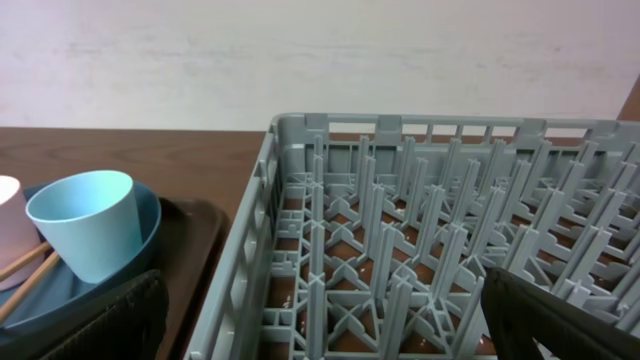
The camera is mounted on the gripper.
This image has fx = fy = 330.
Is the claim 'the blue plate near (61, 291) is not on the left side of the photo' correct?
no
Suppose the pink cup near (18, 233) gets bumped rightward in the photo. Does that move it toward the centre?
yes
